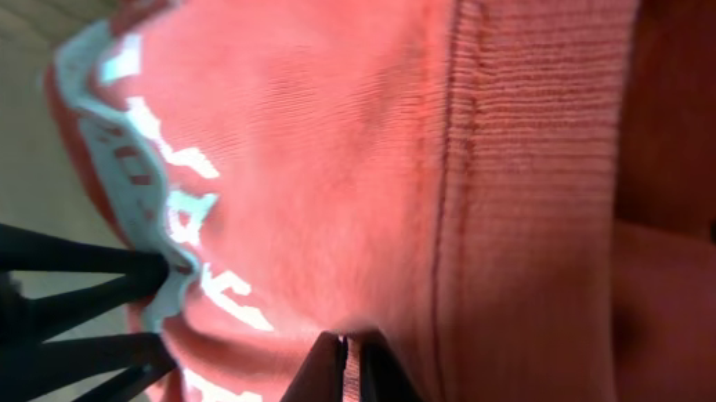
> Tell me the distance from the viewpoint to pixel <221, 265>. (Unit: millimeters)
roughly 129 mm
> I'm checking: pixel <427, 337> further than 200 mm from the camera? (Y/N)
N
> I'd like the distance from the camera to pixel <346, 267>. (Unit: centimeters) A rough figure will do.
roughly 9 cm
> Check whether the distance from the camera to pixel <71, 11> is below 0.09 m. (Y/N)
N
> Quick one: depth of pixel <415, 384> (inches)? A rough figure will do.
roughly 3 in
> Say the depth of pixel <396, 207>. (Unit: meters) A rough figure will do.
roughly 0.08 m
